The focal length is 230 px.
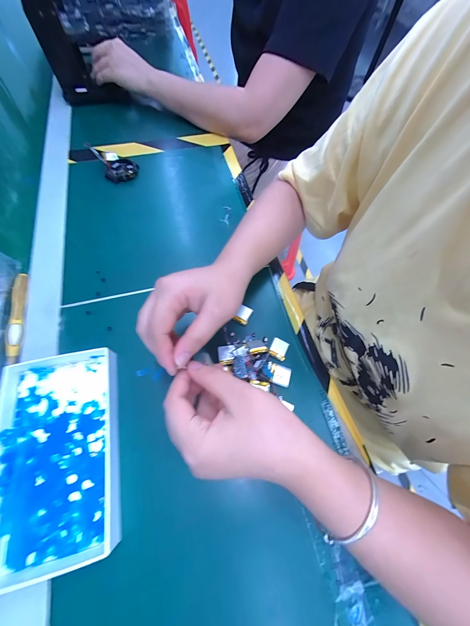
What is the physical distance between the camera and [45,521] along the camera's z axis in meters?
0.205

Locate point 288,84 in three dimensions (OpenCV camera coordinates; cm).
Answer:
(9.2, -39.5, 39.9)

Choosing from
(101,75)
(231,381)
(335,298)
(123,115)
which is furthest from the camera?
(123,115)

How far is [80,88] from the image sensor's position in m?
0.482

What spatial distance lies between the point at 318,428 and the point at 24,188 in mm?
784

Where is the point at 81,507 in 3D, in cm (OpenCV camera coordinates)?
(-14.1, 17.9, 21.3)

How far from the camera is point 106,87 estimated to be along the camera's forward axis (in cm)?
48.1

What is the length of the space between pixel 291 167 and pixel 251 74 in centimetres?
25.2

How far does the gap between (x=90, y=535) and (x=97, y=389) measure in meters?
0.124

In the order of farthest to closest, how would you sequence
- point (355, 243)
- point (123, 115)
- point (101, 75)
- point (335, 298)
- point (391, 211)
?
1. point (123, 115)
2. point (101, 75)
3. point (335, 298)
4. point (355, 243)
5. point (391, 211)

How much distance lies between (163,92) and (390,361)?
61.4 cm

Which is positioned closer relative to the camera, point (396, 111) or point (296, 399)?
point (396, 111)

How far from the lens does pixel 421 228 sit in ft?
0.631

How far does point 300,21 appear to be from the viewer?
0.359m

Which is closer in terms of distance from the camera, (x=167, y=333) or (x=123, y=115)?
(x=167, y=333)

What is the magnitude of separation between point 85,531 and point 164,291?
0.224 meters

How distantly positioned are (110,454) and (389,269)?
1.072 ft

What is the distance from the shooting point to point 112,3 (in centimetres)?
60.9

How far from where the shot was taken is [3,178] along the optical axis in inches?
19.14

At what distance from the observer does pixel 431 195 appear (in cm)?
18.4

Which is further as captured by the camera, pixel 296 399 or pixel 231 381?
pixel 296 399

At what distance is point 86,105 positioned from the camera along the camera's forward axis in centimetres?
49.8

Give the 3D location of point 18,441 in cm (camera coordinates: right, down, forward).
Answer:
(-21.2, 12.6, 22.6)
